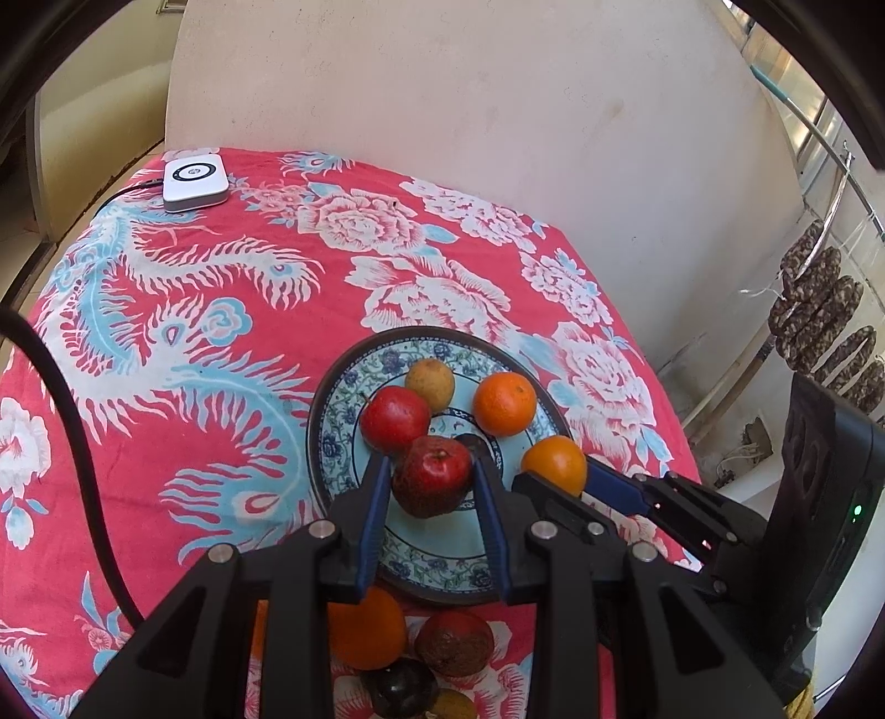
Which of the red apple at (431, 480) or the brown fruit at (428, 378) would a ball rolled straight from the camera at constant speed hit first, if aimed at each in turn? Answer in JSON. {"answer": "the red apple"}
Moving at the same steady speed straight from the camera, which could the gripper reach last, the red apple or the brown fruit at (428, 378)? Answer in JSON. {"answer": "the brown fruit"}
